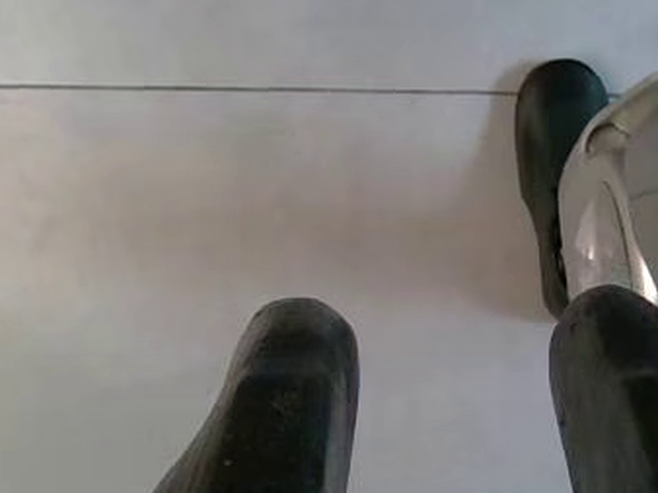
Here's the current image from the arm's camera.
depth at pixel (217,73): 57.9cm
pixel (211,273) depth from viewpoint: 60.4cm
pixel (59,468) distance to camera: 64.7cm
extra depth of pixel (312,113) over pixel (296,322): 49.1cm
